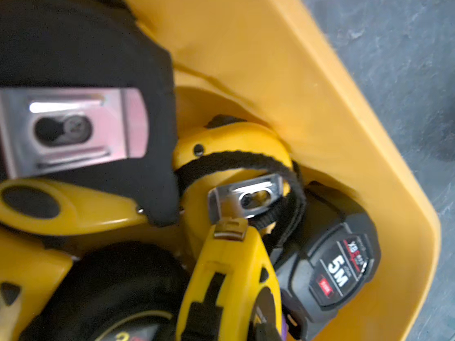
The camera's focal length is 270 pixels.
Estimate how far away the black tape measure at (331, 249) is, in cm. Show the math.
True size ≈ 8.2 cm
Edges: (296, 338), (352, 200)
Size in the image = √((352 - 296)² + (338 - 200)²) = 149 px
Distance = focal length · true size / size in the image = 270 · 8.2 / 149 = 14.9 cm
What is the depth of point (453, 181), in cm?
30.1
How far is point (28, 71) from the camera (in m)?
0.06
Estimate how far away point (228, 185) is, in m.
0.11
